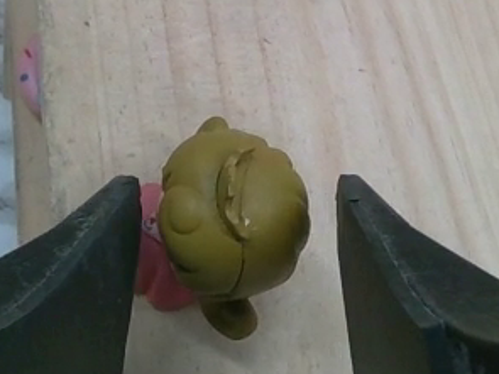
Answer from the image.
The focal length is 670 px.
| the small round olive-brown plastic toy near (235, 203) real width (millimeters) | 32 |
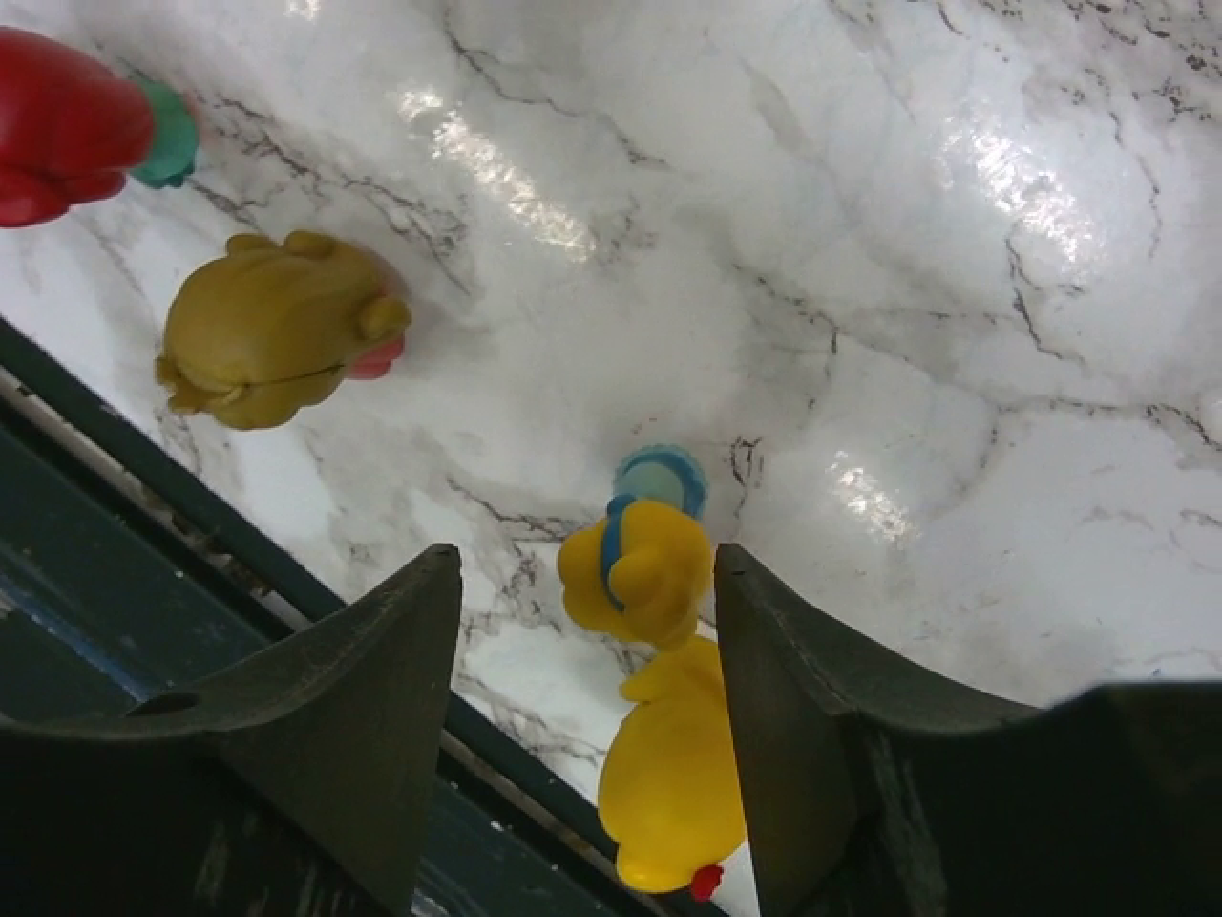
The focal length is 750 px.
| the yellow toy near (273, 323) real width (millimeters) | 53 |
